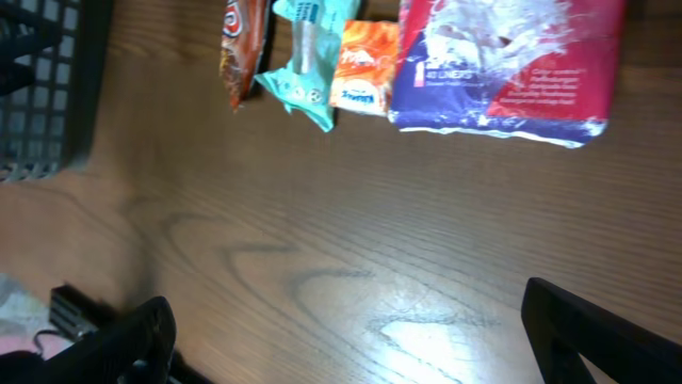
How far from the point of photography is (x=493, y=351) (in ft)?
0.874

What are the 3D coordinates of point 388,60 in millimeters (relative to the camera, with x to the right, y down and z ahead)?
(40, -102, 270)

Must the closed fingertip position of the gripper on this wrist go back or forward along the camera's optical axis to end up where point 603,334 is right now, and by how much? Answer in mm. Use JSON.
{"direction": "back", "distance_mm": 29}

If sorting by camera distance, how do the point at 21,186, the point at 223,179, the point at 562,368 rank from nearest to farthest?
1. the point at 562,368
2. the point at 223,179
3. the point at 21,186

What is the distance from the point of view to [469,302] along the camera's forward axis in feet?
0.900

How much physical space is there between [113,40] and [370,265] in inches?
19.18

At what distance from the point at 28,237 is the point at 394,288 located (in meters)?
0.712

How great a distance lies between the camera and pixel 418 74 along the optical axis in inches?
9.09

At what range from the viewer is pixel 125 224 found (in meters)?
0.491

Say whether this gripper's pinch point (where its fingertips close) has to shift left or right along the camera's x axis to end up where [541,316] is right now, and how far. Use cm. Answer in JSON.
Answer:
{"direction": "right", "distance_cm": 5.1}

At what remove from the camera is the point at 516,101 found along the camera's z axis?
205 mm

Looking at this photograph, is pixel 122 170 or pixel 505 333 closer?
pixel 505 333

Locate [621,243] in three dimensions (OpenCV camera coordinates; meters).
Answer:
(0.189, 0.035, 0.227)

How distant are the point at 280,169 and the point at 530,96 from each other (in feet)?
0.768

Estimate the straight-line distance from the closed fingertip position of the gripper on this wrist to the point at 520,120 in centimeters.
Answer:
17.4

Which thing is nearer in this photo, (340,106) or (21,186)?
(340,106)

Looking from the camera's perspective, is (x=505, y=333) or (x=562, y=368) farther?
(x=505, y=333)

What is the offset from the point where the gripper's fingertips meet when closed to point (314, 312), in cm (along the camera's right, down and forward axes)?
(-2.3, 8.6, 24.9)

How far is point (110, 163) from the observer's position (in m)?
0.505

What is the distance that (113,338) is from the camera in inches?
2.85

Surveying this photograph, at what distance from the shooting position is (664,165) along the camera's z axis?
0.217 metres

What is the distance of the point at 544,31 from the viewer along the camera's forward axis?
19.2 centimetres

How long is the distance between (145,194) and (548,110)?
471 millimetres

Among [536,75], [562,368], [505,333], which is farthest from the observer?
[505,333]

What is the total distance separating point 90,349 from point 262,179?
30.7cm

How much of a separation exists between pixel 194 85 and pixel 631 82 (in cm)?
41.6

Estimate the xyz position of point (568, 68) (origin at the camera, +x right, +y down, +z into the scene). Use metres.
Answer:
(0.129, -0.068, 0.191)
